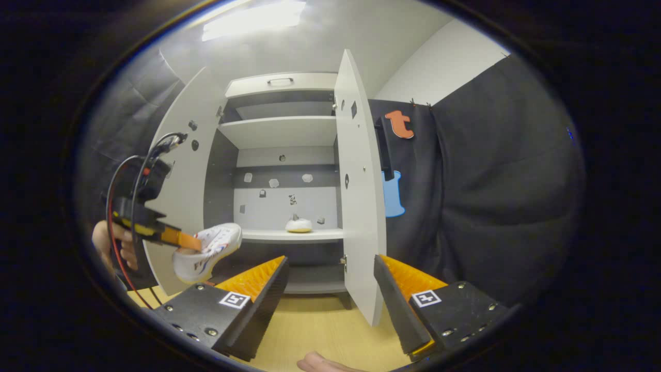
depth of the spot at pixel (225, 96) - 49 cm
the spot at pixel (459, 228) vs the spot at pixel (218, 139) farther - The spot at pixel (459, 228)
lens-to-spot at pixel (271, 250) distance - 65 cm
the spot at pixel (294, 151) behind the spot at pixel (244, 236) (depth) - 36 cm
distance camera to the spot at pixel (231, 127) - 54 cm
